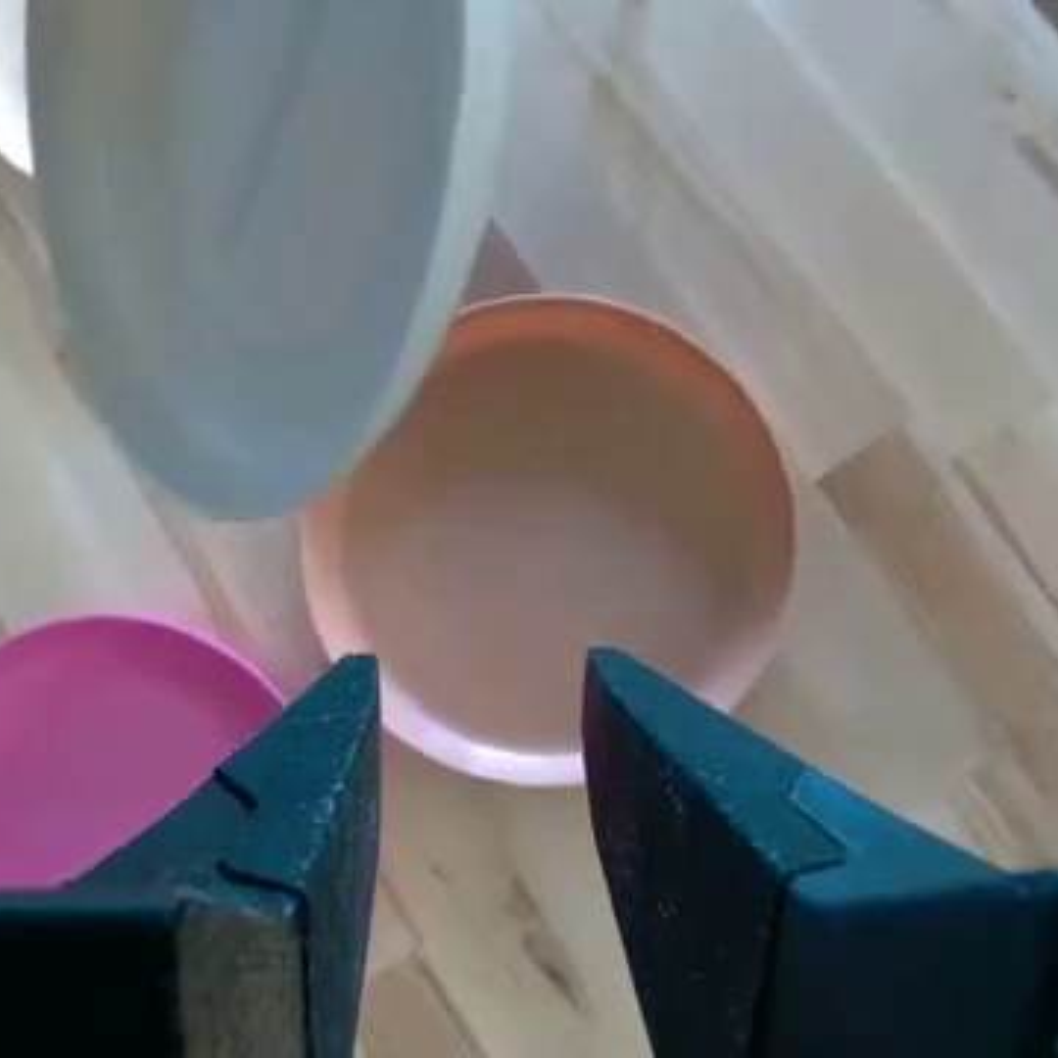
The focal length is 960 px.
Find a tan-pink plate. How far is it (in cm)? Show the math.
Location: (556, 524)
Endpoints: (414, 746), (713, 361)
Apparent size = sqrt((713 - 414)^2 + (746 - 361)^2) = 487 px
Physical size ≈ 18.6 cm
Distance = focal length * physical size / apparent size = 960 * 18.6 / 487 = 36.7 cm
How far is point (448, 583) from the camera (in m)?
0.382
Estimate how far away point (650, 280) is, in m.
0.382
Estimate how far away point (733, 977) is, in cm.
6.8
